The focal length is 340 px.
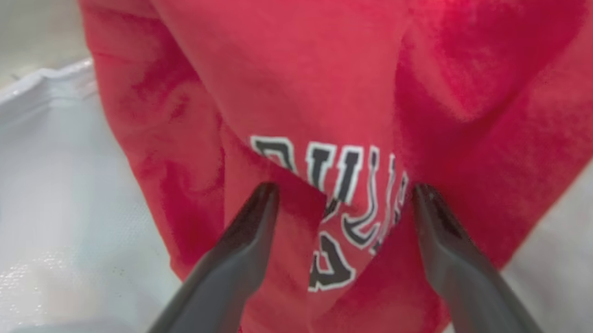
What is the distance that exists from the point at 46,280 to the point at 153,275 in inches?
1.60

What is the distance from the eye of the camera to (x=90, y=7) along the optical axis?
8.9cm

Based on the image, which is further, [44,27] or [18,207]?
[18,207]

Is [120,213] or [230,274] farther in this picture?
[120,213]

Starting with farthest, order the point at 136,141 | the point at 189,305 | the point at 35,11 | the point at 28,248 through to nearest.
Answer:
1. the point at 28,248
2. the point at 136,141
3. the point at 35,11
4. the point at 189,305

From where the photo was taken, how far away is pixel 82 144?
0.432 feet

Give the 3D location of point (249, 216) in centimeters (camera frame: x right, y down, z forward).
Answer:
(-1.2, 1.3, 8.8)

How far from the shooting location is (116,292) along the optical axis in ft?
0.512

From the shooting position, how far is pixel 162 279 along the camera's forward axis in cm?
16.2

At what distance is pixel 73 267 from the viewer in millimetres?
151

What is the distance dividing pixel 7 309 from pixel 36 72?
99 millimetres

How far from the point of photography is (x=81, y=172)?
0.140 m

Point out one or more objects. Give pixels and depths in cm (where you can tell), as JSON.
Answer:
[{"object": "white liner", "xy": [21, 227], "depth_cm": 13.7}, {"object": "red garment", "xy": [322, 62]}]

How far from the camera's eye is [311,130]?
0.260 feet

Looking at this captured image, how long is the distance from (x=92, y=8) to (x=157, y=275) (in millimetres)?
116

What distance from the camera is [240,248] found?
78mm

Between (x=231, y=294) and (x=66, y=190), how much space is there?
0.105 meters

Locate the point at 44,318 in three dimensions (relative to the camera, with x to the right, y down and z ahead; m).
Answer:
(-0.103, 0.063, 0.145)
